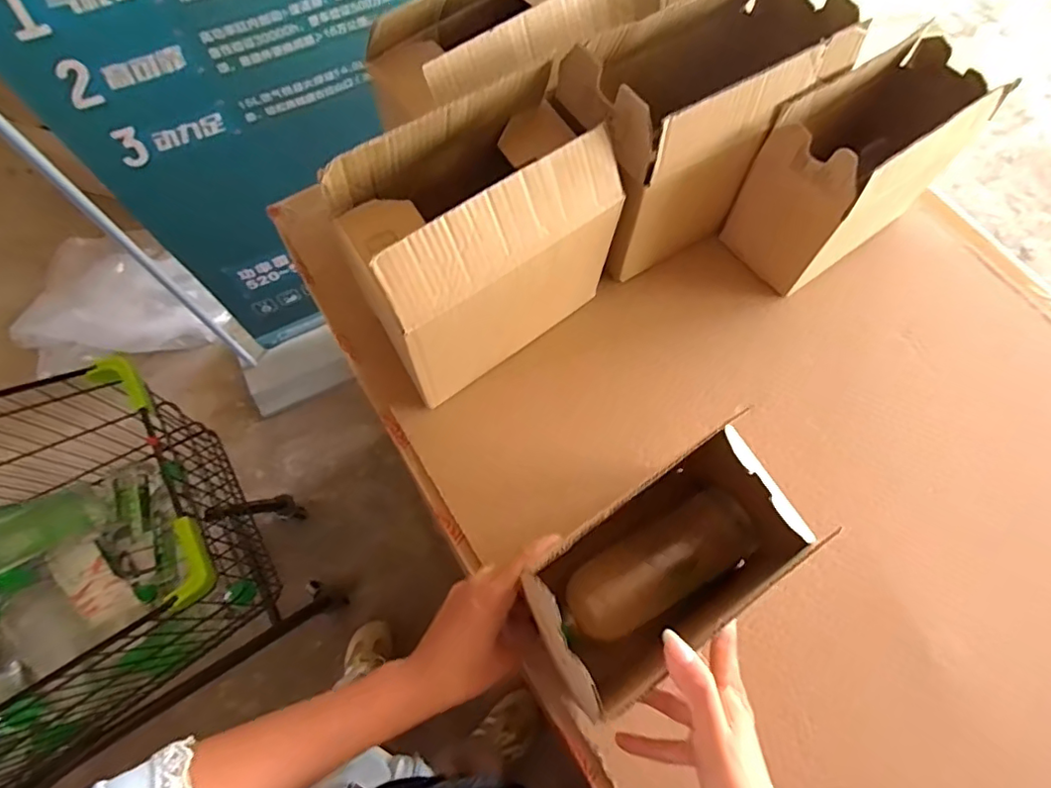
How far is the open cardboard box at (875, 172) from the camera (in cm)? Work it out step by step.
Endpoints: (946, 39), (739, 260)
Actual span ≈ 30.5 cm
Span in pixels = √((946 - 739)² + (260 - 39)²) = 303 px
Focal length ≈ 560 px
Distance = focal length × actual span / span in pixels = 560 × 30.5 / 303 = 56.4 cm
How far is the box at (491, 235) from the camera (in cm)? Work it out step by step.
Endpoints: (361, 292), (617, 164)
Actual span ≈ 26.3 cm
Span in pixels = √((617 - 361)² + (292 - 164)²) = 286 px
Distance = focal length × actual span / span in pixels = 560 × 26.3 / 286 = 51.5 cm
